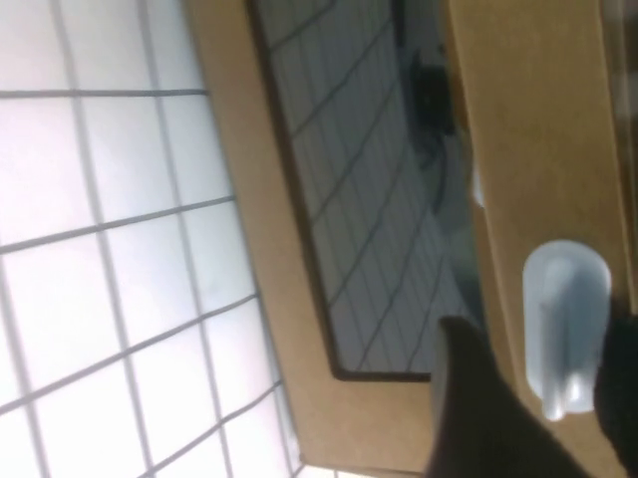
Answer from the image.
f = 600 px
Input: Please tell me the depth of pixel 215,89 as seen from the camera. Report lengths in centimetres. Answer in a sentence.
Output: In this image, the depth of pixel 215,89 is roughly 27.2 cm.
Input: what depth is pixel 308,327 at
Report lengths in centimetres. Answer in a sentence.
Output: From where the picture was taken, pixel 308,327 is about 28.2 cm away.
Input: In three-dimensional space, how far apart are pixel 18,149 and pixel 23,372 in centimetres? Answer in a sentence.
Output: Pixel 18,149 and pixel 23,372 are 7.3 cm apart.
